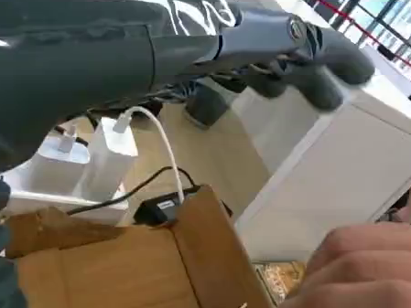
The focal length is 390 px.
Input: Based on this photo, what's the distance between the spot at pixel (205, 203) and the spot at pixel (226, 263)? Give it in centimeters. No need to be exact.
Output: 5 centimeters
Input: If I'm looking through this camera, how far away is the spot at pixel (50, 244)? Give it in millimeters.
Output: 300 millimeters
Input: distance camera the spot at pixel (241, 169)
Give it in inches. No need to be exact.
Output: 25 inches
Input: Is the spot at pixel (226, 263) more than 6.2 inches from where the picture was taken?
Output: yes
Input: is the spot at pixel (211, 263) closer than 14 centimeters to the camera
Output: no
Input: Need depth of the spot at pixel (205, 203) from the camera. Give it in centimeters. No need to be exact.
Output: 30 centimeters
